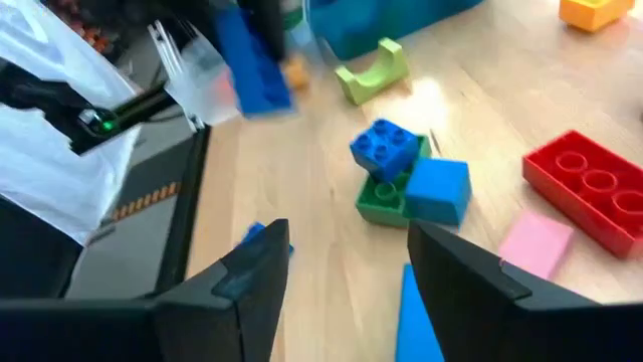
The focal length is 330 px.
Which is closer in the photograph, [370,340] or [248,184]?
[370,340]

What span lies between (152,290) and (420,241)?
0.26 m

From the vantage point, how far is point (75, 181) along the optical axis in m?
2.01

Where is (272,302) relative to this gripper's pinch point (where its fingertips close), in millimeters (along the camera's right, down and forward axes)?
(-22, 12, -27)

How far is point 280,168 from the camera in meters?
0.31

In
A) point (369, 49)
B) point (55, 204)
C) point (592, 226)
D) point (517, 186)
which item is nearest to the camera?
point (592, 226)

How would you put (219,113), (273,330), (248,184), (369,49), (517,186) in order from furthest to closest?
(219,113)
(369,49)
(248,184)
(517,186)
(273,330)

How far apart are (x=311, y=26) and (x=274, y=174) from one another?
0.18 m

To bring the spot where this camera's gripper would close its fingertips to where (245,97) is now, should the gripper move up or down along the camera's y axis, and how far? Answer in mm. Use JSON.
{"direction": "up", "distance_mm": 68}

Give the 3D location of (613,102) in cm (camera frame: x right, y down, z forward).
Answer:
(18.7, -5.0, 20.6)

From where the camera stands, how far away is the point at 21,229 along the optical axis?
1.65 meters

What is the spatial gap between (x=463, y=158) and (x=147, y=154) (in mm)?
2278

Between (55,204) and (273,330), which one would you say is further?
(55,204)

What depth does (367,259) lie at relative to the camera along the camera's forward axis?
0.21 metres

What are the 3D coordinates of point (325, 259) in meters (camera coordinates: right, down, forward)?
(0.004, 0.055, 0.226)

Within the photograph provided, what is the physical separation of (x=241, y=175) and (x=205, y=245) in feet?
0.26

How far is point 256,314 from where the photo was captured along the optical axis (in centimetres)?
7.0

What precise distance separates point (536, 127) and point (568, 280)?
0.11m

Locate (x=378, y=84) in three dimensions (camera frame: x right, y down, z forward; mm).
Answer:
(55, -90, 307)

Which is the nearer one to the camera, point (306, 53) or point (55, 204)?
point (306, 53)

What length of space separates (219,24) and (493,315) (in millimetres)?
203

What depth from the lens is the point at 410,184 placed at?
197 millimetres

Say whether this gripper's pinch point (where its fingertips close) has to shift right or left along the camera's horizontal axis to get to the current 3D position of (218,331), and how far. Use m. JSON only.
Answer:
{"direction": "left", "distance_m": 0.027}

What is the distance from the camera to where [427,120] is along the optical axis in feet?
0.87

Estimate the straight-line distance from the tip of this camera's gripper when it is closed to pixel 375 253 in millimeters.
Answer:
110

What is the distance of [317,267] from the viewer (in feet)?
0.74

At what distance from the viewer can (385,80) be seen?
12.11 inches
